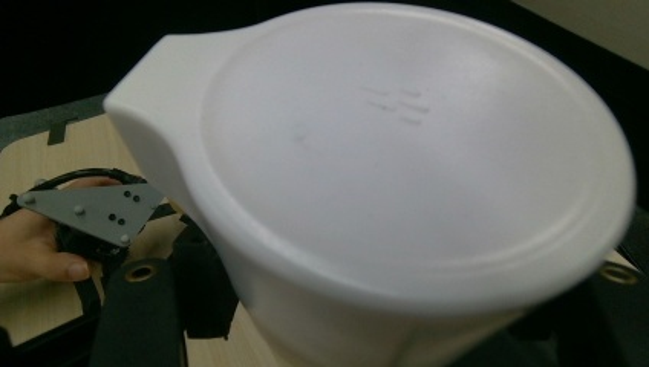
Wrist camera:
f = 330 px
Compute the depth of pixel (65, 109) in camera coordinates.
~1.246 m
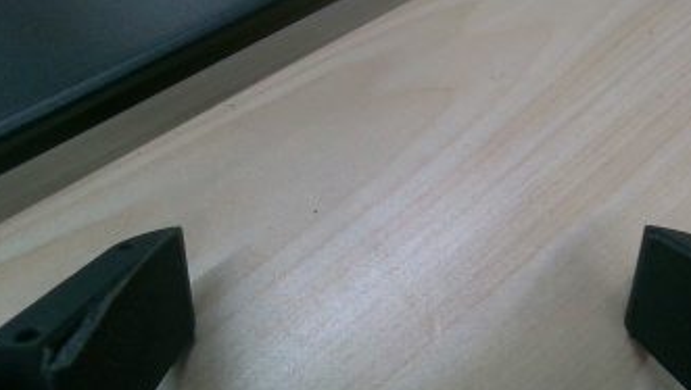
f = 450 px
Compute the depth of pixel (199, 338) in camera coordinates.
~0.095 m
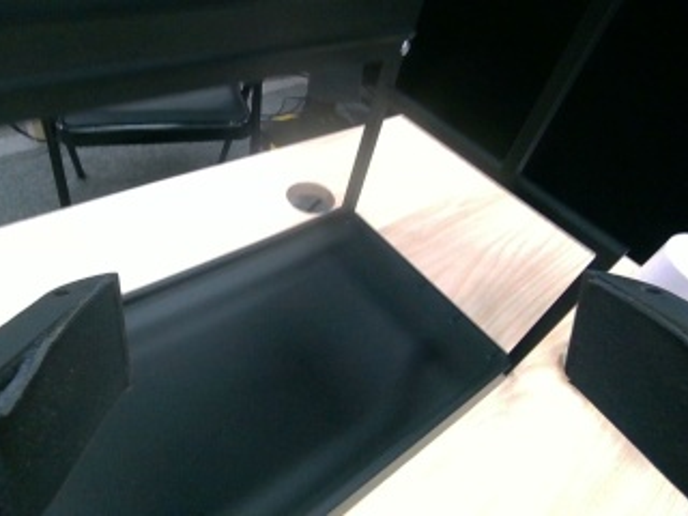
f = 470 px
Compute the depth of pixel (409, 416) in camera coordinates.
~0.300 m
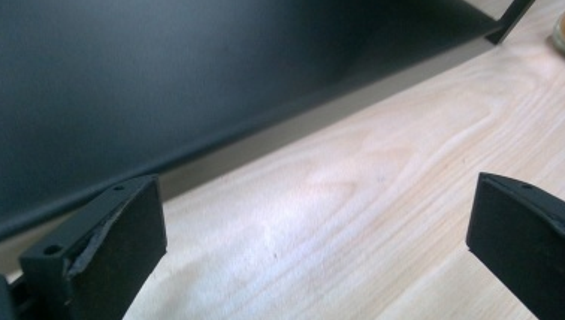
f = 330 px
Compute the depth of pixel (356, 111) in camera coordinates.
~0.171 m
